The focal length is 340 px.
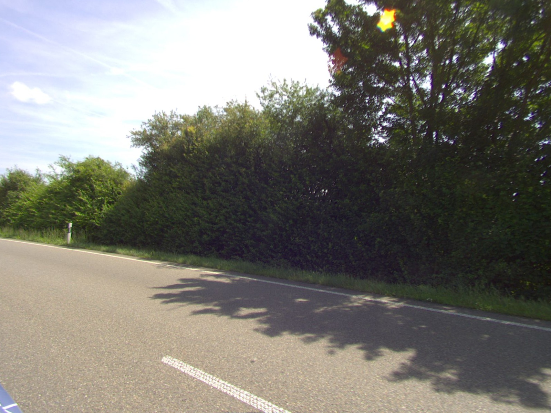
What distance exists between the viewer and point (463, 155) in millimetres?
7582

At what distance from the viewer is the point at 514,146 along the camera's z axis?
23.5 ft

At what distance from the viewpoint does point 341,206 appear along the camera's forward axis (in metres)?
9.61

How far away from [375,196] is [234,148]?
5.38 metres

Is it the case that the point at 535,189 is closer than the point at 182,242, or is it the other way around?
the point at 535,189

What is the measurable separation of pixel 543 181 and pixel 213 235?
28.5 feet

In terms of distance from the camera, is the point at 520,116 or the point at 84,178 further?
the point at 84,178

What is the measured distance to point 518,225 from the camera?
6919 millimetres

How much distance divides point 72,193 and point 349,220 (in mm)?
17580

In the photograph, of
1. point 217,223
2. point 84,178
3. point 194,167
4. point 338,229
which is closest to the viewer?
point 338,229

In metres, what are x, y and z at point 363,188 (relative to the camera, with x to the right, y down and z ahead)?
(2.29, -0.46, 9.14)

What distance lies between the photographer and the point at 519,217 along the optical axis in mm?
6990

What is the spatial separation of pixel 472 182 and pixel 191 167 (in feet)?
32.6

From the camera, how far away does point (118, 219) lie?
1608 centimetres

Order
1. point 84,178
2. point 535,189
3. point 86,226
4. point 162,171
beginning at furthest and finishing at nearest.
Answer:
1. point 84,178
2. point 86,226
3. point 162,171
4. point 535,189

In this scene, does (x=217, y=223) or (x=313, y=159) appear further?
(x=217, y=223)

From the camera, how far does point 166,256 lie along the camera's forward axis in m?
11.1

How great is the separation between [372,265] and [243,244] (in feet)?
14.3

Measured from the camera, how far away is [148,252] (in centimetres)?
1365

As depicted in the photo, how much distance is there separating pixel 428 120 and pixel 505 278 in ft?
13.5

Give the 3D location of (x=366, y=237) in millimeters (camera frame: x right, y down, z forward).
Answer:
(2501, 834, 9678)

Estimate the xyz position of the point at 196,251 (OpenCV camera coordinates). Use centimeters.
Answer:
(-279, 154, 1196)

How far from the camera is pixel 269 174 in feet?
36.7
